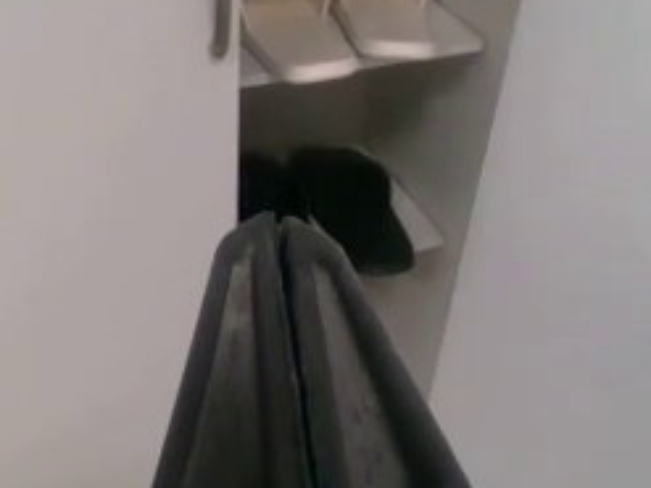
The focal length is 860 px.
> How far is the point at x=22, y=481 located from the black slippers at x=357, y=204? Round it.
approx. 16 in
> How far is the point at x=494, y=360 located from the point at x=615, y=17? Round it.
approx. 13 in
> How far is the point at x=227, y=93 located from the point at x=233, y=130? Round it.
approx. 1 in
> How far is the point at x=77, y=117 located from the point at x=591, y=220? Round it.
approx. 15 in
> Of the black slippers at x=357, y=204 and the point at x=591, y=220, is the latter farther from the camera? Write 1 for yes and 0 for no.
0
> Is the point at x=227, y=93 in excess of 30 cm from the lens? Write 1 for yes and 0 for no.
1
